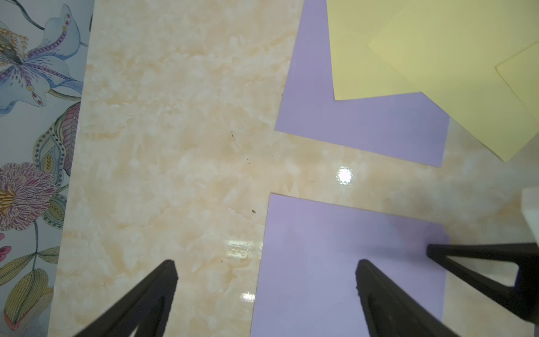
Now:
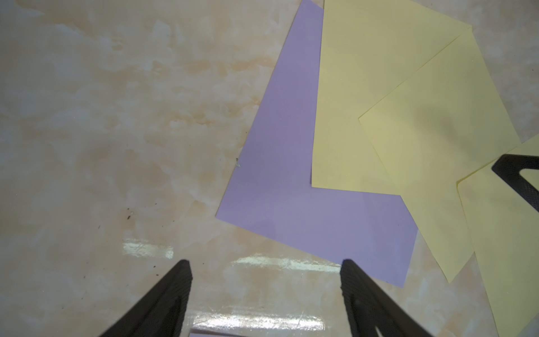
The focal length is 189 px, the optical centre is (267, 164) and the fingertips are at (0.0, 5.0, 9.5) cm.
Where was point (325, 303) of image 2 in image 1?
[360, 180]
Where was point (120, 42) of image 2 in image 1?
[217, 54]
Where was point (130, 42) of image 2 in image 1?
[221, 52]
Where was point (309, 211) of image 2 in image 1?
[337, 117]
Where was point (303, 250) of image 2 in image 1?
[337, 143]
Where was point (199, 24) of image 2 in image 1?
[251, 29]
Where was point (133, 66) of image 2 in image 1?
[224, 63]
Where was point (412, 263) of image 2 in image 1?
[448, 145]
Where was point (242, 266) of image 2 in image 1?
[295, 156]
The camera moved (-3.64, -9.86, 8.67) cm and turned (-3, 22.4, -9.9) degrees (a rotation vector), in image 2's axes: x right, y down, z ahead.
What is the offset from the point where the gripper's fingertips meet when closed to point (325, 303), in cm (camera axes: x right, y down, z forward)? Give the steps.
Same point in image 1: (360, 180)
Lens distortion: small
Corrected for the turn = (360, 180) rotated by (3, -22.4, 9.9) degrees = (277, 177)
Disparity in y = 177 − 303 = -126 px
Pixels from centre = 177 − 164 = 13 px
Depth = (focal length × move down − pixels from centre × move ahead) / disparity = (189 × (-9.86) − 13 × 8.67) / (-126) = (-1863.54 − 112.71) / (-126) = -1976.25 / (-126) = 15.7 cm
Right of the camera ≈ 4.8 cm
Down from the camera ≈ 10.8 cm
Offset = (right, down, depth) − fingertips = (4.8, 10.8, 15.7) − (0.0, 5.0, 9.5) = (4.8, 5.8, 6.2) cm
Between the fingers? no
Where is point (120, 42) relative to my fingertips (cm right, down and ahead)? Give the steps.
Same point in image 1: (217, 54)
Lens distortion: small, but non-square pixels can throw off triangulation
Depth by eye ≈ 13.2 cm
Right of the camera ≈ -10.3 cm
Down from the camera ≈ -8.0 cm
Offset = (right, down, depth) − fingertips = (-10.3, -8.0, 13.2) − (0.0, 5.0, 9.5) = (-10.3, -13.0, 3.7) cm
Between the fingers? no
